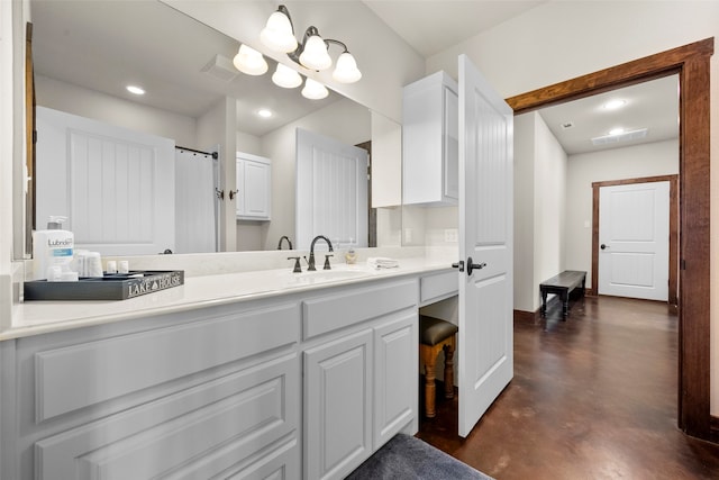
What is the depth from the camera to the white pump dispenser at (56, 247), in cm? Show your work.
Opposite edges: (53, 216), (53, 279)
Physical size parallel to the image plane ≈ 17.9 cm
Size in the image = 279 − 216 = 63 px
Focal length ≈ 300 px
Depth = focal length × physical size / size in the image = 300 × 17.9 / 63 = 85.2 cm
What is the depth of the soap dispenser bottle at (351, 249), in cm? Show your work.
Opposite edges: (351, 238), (350, 264)
Physical size parallel to the image plane ≈ 17.0 cm
Size in the image = √((351 − 350)² + (264 − 238)²) = 26 px
Depth = focal length × physical size / size in the image = 300 × 17.0 / 26 = 196.2 cm
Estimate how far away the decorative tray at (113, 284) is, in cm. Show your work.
Opposite edges: (23, 294), (184, 281)
Physical size parallel to the image plane ≈ 39.2 cm
Size in the image = √((184 − 23)² + (294 − 281)²) = 162 px
Depth = focal length × physical size / size in the image = 300 × 39.2 / 162 = 72.6 cm
